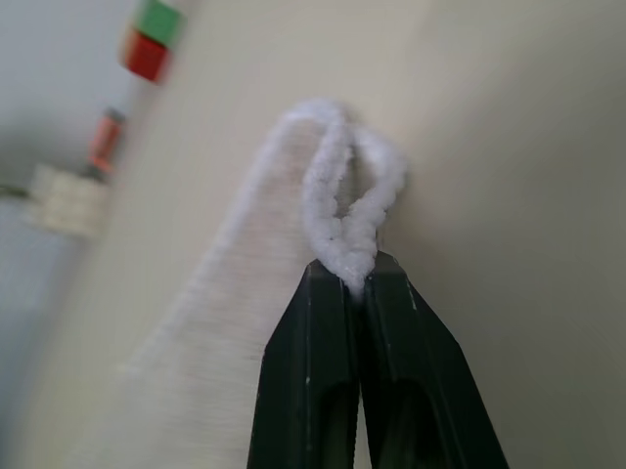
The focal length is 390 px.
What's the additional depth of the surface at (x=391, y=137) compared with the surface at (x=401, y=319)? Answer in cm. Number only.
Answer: 4.8
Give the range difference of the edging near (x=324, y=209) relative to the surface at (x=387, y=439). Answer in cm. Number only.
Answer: 3.0
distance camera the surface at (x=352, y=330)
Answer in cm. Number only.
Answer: 6.5
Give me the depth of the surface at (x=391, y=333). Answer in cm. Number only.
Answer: 6.3
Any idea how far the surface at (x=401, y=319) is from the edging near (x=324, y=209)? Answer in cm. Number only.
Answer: 3.6
